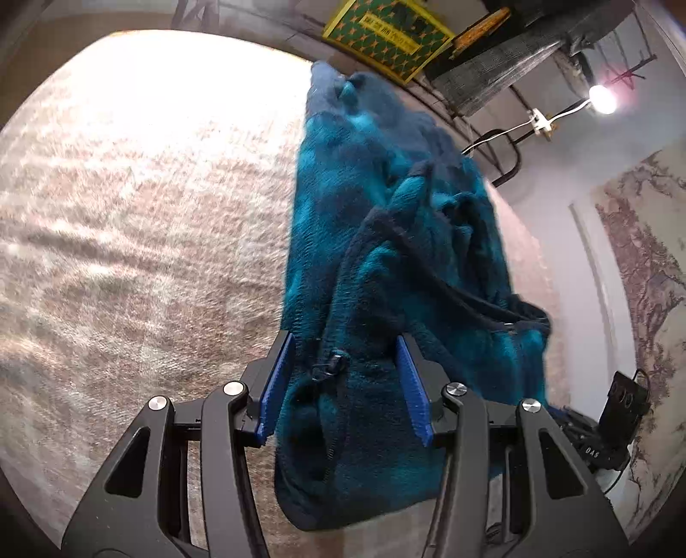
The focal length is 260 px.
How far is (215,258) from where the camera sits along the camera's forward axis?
0.146m

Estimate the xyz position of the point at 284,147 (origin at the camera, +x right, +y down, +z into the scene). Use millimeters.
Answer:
(-54, -109, 203)

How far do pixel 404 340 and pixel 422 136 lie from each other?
314 millimetres

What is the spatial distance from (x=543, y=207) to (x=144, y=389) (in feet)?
5.393

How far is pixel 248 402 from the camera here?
71mm

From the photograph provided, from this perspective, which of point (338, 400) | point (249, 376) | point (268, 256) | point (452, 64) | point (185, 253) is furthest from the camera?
point (452, 64)

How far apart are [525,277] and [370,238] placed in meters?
0.450

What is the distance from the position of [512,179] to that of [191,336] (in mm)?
1767

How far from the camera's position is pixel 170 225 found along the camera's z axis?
134mm

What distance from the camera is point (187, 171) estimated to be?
14.9 centimetres

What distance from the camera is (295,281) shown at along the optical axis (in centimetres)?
14.1

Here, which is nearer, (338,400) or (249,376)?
(249,376)

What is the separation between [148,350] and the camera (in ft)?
0.347

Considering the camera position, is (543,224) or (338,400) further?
(543,224)

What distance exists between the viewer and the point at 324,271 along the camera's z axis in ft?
0.462

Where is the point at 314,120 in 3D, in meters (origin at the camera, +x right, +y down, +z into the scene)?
(-0.029, -0.136, 0.203)

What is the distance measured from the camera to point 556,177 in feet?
3.483
